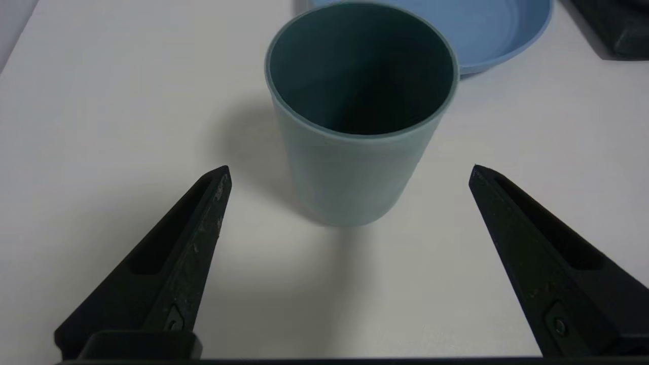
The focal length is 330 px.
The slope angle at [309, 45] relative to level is 89°.
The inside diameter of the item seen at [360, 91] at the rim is 68 mm.
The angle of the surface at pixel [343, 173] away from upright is 4°.
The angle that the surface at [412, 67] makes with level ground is 89°.
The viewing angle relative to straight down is 28°.
